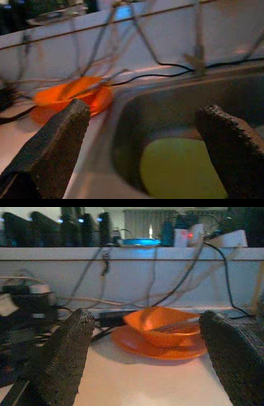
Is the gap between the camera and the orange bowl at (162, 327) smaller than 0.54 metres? yes
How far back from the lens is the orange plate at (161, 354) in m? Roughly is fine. 0.36 metres
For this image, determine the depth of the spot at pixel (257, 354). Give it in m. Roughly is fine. 0.06 metres
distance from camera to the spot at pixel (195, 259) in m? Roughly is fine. 0.52 metres
